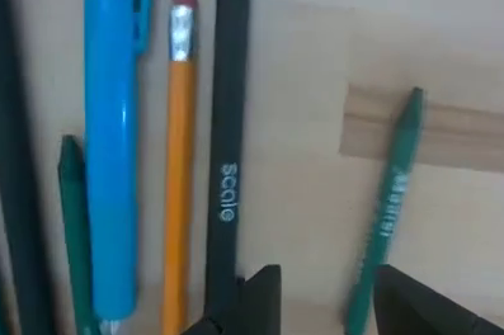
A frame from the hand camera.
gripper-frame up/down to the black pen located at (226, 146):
1.2 inches up
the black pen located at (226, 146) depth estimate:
5.0 inches
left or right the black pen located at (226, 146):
left
